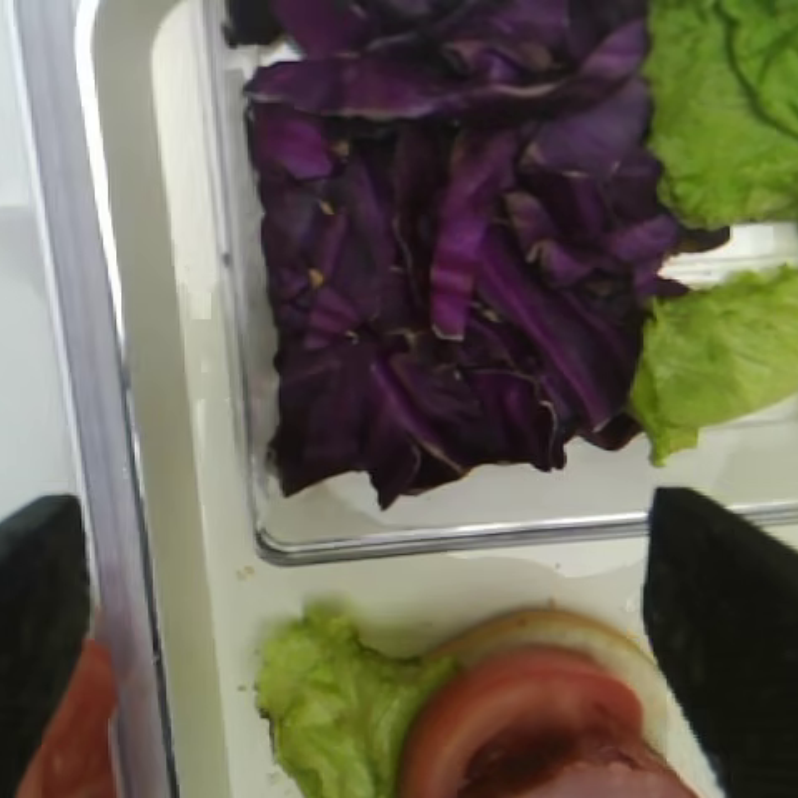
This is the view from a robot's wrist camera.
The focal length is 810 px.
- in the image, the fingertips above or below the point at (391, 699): Above
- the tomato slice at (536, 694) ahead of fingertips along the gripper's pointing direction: 0.05 m
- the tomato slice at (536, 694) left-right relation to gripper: Right
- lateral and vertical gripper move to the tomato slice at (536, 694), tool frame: Right by 0.04 m / down by 0.08 m
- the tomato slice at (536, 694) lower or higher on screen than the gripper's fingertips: Lower
